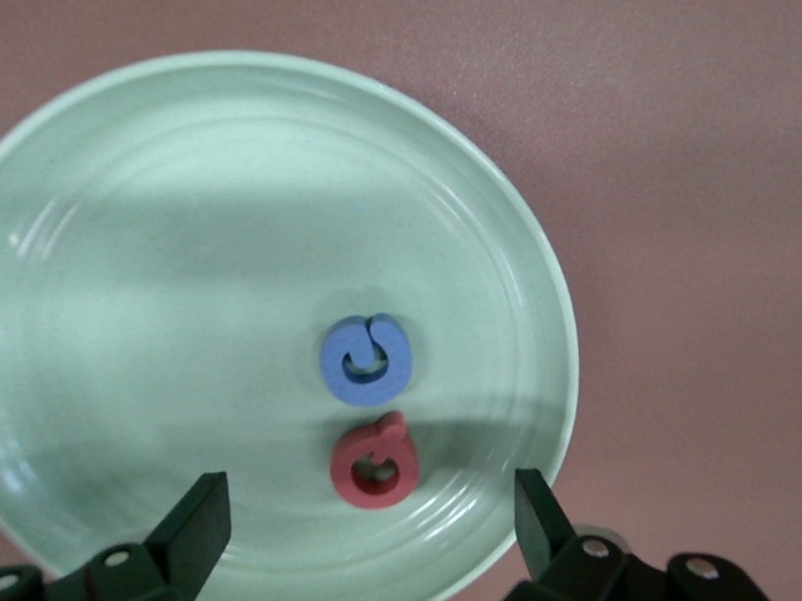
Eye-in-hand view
### What translation of the gripper, in its own frame, lands the fingertips on the green plate near column 151, row 251? I need it in cm. Count left and up and forward as positive.
(7.2, 7.7, 0.3)

### fingers to the red letter near column 371, row 461 how far
I need it in cm.
1.5

